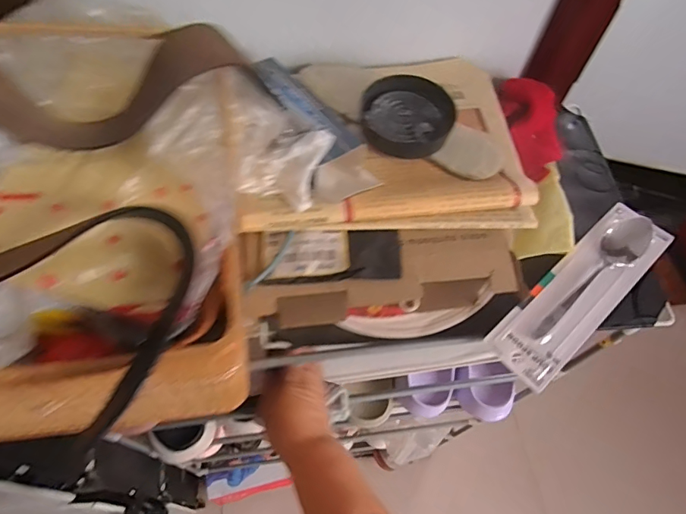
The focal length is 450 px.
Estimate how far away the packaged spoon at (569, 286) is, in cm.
43.7
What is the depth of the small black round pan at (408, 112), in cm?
45.4
